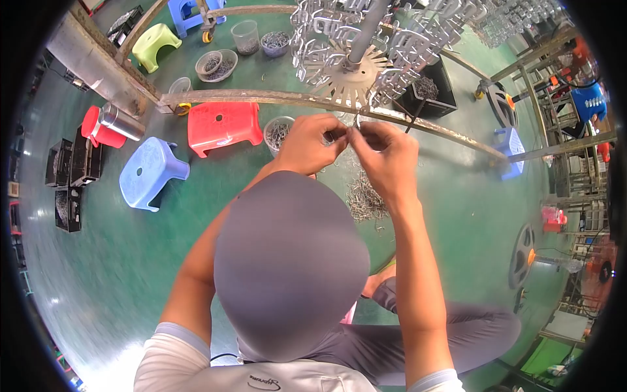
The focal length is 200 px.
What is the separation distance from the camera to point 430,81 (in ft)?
2.31

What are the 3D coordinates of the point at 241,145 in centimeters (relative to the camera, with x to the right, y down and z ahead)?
(-27.5, -17.9, 68.4)

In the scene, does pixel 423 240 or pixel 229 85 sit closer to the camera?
pixel 423 240

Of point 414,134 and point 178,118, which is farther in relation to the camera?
point 414,134

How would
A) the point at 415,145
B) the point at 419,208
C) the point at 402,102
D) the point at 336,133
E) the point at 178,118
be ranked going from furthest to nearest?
the point at 402,102 > the point at 178,118 > the point at 336,133 > the point at 419,208 > the point at 415,145

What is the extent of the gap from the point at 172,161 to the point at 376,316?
908 millimetres

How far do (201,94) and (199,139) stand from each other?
0.14 metres

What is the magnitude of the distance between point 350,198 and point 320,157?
40.3cm

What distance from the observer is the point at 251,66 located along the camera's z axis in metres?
0.66

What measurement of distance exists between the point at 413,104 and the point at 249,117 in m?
0.60

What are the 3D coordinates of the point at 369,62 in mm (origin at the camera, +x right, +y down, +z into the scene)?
(113, -285, 356)

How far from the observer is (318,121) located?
27.8 centimetres

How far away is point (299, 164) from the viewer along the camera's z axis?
0.941ft

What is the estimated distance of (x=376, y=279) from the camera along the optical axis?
0.60 meters

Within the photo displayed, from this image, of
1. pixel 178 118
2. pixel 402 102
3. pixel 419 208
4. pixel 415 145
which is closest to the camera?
pixel 415 145

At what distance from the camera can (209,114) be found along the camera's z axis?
0.54 m

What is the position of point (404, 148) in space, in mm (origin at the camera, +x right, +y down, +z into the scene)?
(112, -59, 236)

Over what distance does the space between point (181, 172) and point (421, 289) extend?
2.388 ft

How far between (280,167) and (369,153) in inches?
5.10

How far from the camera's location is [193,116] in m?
0.53

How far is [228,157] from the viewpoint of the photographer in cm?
65.8

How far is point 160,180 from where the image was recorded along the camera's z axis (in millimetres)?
486

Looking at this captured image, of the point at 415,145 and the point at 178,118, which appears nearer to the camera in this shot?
the point at 415,145
